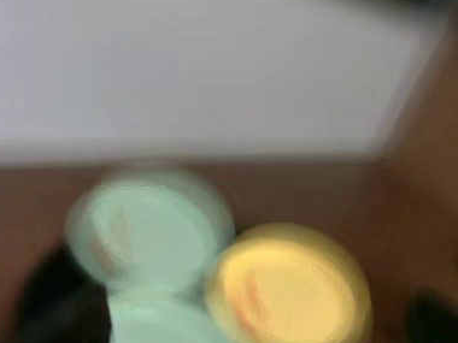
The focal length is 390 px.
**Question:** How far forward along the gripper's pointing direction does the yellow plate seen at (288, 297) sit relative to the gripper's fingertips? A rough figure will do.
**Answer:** 31 centimeters

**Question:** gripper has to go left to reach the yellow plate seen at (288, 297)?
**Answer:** nope

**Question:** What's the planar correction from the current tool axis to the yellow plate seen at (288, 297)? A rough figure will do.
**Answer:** right 4 centimeters, then down 30 centimeters

